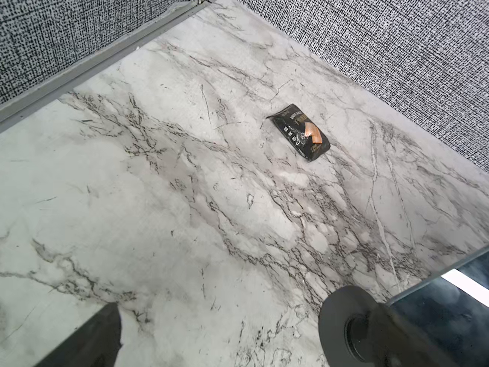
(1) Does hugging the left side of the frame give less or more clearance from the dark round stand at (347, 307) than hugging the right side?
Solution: more
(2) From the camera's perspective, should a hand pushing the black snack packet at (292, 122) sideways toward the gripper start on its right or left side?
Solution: right
